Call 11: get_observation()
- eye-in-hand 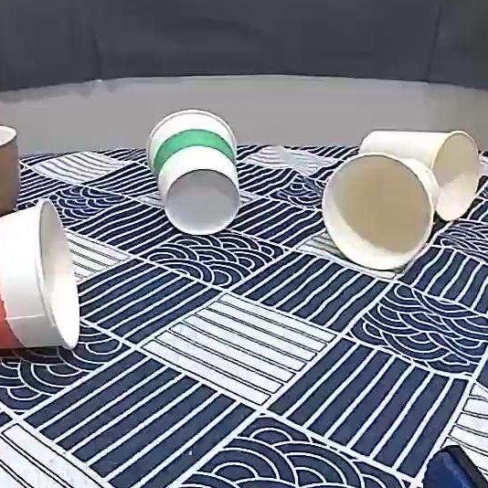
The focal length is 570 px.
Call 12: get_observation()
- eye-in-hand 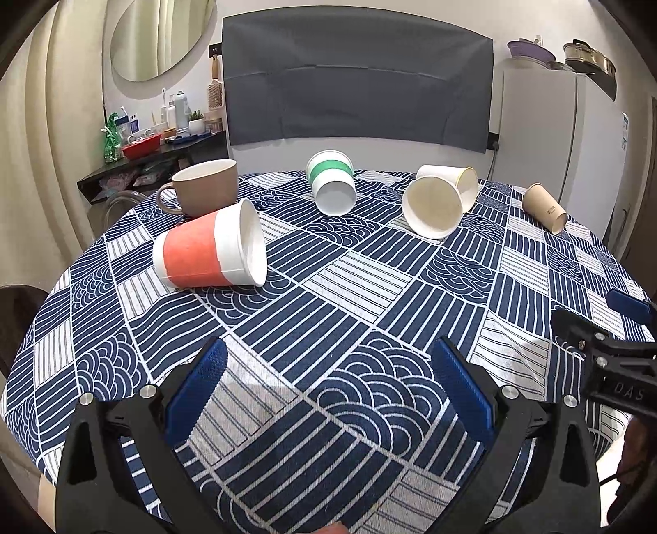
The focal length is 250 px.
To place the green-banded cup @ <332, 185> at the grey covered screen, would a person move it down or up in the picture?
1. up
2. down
1.

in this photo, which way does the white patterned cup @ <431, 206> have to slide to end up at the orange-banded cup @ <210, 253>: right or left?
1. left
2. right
1.

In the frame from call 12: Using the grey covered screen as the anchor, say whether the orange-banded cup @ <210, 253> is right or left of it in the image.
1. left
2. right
1.

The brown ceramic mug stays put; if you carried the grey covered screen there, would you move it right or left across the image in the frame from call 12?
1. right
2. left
2.

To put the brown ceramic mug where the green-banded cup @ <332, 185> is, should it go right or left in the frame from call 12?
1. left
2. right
2.

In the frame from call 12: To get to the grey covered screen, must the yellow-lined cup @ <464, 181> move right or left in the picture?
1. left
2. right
1.

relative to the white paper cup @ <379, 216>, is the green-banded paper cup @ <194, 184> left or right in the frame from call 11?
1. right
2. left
2.

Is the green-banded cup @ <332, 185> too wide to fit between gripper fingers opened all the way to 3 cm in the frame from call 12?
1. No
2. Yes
2.

